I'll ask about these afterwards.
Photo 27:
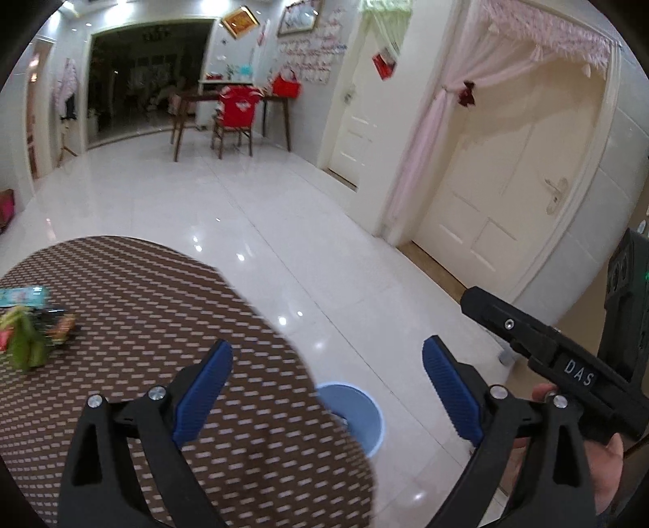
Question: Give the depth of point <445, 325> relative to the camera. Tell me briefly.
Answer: Roughly 1.28 metres.

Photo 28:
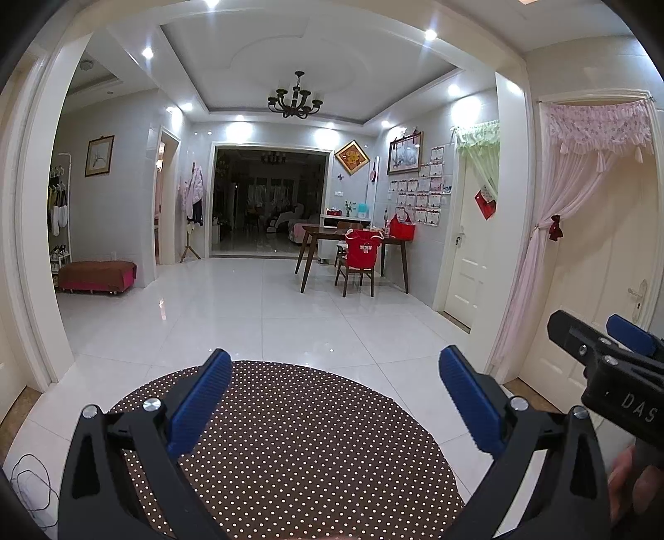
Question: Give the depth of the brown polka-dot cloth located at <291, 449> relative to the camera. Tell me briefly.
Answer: About 0.31 metres from the camera.

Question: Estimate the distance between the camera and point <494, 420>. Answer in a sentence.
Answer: Its depth is about 0.06 metres.

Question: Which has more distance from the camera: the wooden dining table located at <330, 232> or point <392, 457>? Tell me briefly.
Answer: The wooden dining table located at <330, 232>, I'd say.

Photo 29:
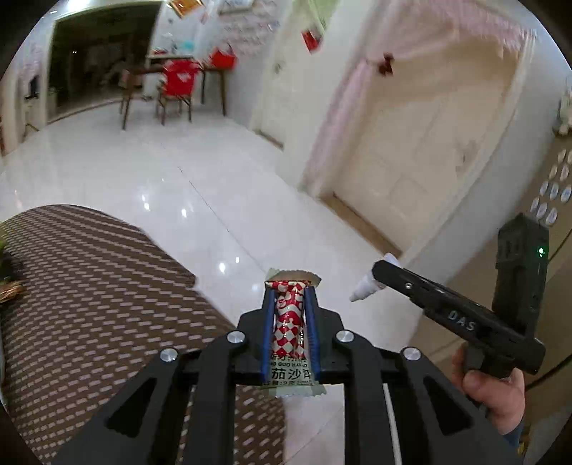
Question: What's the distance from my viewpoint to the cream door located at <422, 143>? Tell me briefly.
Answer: 1.21 metres or so.

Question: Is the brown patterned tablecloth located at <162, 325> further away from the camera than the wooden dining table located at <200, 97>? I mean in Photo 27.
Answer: No.

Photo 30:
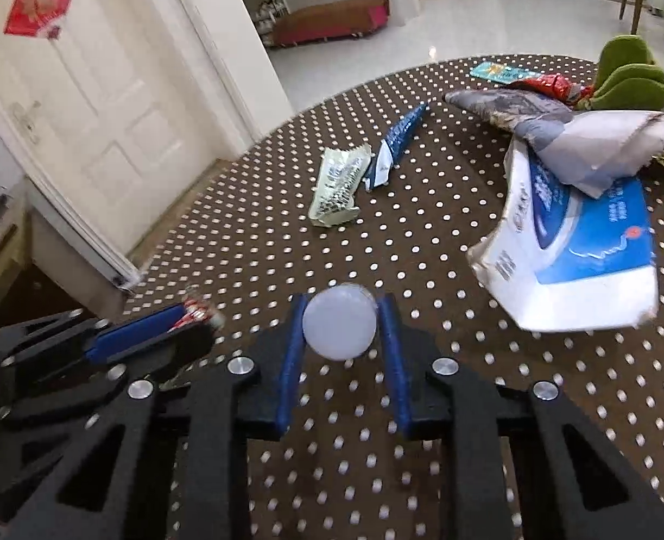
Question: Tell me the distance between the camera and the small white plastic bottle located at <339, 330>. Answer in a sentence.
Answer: That's 0.11 metres.

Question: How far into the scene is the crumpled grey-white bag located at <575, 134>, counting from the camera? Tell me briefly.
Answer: Close to 0.12 metres.

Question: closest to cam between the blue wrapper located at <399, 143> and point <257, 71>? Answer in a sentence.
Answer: The blue wrapper located at <399, 143> is closer.

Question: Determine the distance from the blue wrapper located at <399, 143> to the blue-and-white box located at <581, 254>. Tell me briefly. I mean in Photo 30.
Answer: Looks like 0.15 metres.

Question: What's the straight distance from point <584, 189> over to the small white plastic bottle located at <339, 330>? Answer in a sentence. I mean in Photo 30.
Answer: That's roughly 0.13 metres.

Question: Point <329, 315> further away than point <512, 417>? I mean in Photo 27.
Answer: Yes.

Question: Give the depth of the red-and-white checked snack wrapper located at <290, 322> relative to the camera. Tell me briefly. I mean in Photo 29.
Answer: Somewhere near 0.11 metres.

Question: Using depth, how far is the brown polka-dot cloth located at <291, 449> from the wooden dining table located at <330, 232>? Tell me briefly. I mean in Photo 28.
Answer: Straight line: 2.83 metres.

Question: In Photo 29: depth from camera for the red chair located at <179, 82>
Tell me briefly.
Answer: About 1.73 metres from the camera.

